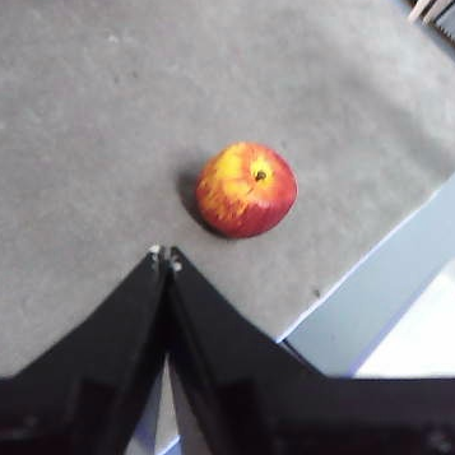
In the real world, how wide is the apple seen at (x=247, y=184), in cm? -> 8
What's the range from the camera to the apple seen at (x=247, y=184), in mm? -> 421
